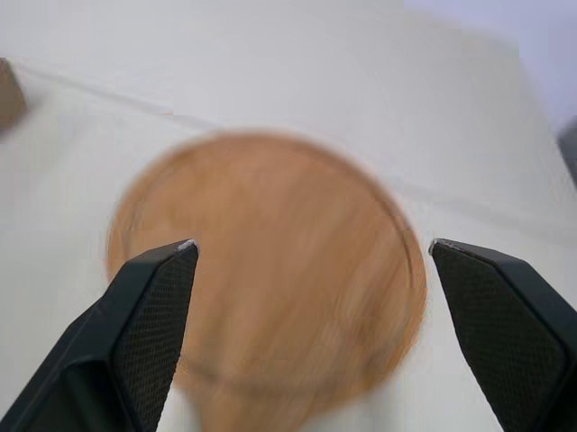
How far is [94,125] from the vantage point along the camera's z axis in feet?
0.797

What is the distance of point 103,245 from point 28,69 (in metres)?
0.169

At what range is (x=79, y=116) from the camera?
0.804 ft

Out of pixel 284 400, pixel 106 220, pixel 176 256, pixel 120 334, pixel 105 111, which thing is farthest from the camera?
pixel 105 111

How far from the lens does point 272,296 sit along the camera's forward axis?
19.2 centimetres

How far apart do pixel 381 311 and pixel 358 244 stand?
0.044m

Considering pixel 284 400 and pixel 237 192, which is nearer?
pixel 284 400

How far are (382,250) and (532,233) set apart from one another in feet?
0.474

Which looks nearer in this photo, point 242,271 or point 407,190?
point 242,271

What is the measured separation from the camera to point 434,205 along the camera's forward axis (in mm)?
270

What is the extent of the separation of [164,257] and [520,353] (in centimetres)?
7.6

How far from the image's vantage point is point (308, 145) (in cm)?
26.8

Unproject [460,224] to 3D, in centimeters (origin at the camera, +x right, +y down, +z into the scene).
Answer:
(13.0, 0.5, 26.5)

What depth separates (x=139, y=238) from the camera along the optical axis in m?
0.195

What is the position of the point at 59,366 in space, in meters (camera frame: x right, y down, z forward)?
(-0.037, 0.024, 0.056)

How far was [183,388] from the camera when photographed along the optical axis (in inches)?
6.29

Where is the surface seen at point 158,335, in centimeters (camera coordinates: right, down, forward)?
(-2.7, 2.4, 7.3)

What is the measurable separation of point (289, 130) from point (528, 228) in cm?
20.8

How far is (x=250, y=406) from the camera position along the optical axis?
0.528 feet

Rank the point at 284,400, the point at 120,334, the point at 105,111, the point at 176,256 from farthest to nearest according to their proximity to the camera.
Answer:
the point at 105,111, the point at 284,400, the point at 176,256, the point at 120,334

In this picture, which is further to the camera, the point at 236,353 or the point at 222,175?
the point at 222,175

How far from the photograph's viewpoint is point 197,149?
0.241 meters

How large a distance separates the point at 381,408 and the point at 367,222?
0.111m
